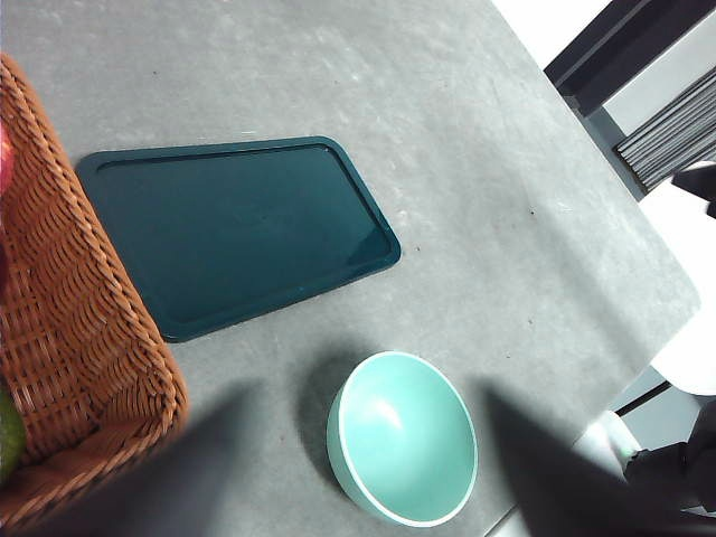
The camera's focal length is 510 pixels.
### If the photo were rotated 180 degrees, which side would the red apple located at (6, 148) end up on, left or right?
Right.

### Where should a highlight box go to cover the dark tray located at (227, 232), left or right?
Left.

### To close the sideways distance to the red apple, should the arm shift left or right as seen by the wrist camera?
Left.

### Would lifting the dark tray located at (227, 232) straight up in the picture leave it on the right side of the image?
No.

